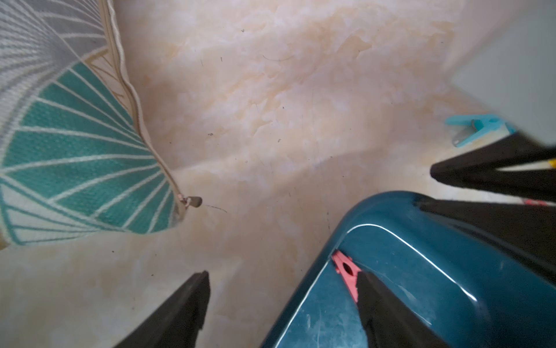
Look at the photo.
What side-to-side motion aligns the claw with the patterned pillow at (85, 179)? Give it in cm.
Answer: Left by 9.0 centimetres
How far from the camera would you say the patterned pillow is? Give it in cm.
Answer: 9.0 centimetres
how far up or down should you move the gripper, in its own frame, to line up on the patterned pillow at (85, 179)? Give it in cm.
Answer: Up by 4.5 centimetres
